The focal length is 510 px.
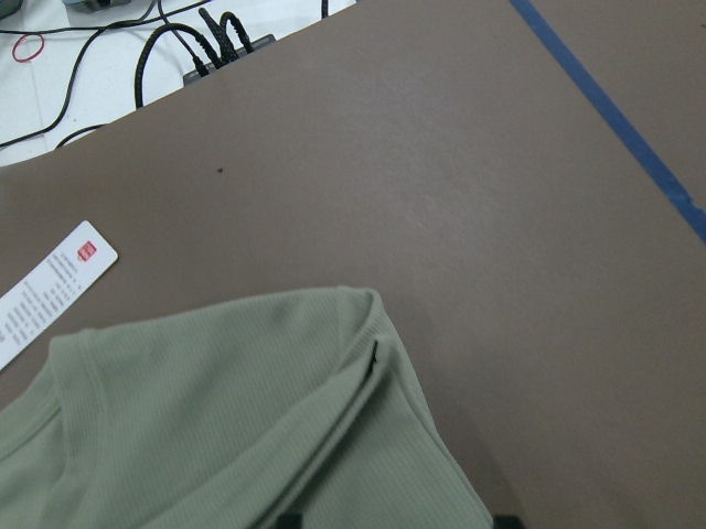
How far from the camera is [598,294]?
246 millimetres

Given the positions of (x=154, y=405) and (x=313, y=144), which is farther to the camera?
(x=313, y=144)

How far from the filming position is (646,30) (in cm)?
29.7

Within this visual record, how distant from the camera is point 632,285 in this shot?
0.245 metres

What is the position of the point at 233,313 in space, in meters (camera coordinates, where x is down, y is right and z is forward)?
(0.027, -0.065, 0.275)

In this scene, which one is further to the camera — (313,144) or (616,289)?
(313,144)

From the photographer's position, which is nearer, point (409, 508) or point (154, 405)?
point (409, 508)

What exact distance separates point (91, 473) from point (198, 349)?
0.263 ft

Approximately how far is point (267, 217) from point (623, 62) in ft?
0.735

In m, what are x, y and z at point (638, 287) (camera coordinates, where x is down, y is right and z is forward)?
(0.012, 0.136, 0.244)

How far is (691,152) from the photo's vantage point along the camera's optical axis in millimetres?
264

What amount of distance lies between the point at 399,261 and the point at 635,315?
0.116 meters

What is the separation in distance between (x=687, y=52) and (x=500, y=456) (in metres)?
0.247

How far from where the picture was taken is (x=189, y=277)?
0.293 meters

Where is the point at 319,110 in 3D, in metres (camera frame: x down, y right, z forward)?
(-0.096, -0.022, 0.320)

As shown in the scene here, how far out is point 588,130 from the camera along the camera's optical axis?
28.0 cm

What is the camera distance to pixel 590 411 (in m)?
0.228

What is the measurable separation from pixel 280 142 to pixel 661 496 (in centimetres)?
26.6

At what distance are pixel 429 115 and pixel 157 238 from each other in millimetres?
179

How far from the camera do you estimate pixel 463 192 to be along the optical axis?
280 millimetres

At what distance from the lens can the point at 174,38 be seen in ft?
1.704

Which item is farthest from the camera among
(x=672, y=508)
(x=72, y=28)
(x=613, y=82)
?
(x=72, y=28)

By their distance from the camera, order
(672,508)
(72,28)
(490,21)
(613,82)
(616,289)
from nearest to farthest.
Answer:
(672,508) < (616,289) < (613,82) < (490,21) < (72,28)
